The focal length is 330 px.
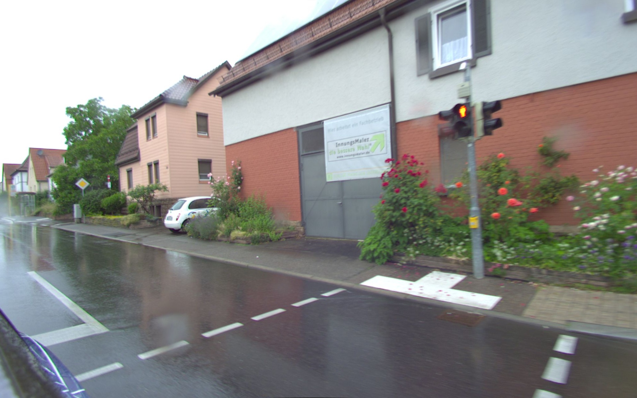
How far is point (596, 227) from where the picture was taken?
6.09 m

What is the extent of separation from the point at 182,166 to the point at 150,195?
2.38 m

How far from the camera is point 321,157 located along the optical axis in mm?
10798

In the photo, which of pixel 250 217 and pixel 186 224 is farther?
pixel 186 224

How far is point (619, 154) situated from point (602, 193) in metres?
1.27

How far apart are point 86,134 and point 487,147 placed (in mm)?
37147

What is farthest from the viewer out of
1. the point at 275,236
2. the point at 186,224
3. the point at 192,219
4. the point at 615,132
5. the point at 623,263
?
the point at 186,224

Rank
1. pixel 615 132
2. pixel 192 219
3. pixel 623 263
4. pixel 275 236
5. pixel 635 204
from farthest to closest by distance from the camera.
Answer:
pixel 192 219
pixel 275 236
pixel 615 132
pixel 635 204
pixel 623 263

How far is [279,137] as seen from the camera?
12.2 meters

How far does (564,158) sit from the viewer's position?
6.50 metres

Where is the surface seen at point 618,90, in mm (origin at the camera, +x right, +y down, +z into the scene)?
(5495, -1884, 5960)

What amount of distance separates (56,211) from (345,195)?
104 ft

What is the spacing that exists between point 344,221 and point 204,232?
506cm

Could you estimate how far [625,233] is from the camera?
5028 mm

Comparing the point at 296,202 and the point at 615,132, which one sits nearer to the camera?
the point at 615,132

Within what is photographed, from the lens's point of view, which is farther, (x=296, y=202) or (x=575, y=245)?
(x=296, y=202)

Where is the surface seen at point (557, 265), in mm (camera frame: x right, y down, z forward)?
(3916, 1052, 5304)

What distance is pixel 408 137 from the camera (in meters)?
8.72

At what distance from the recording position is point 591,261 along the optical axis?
517 centimetres

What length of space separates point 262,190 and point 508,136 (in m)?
8.62

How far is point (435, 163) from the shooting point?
27.2 feet

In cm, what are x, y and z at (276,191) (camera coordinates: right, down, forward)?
(-138, -24, 1246)

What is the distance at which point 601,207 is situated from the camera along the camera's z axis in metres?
5.41
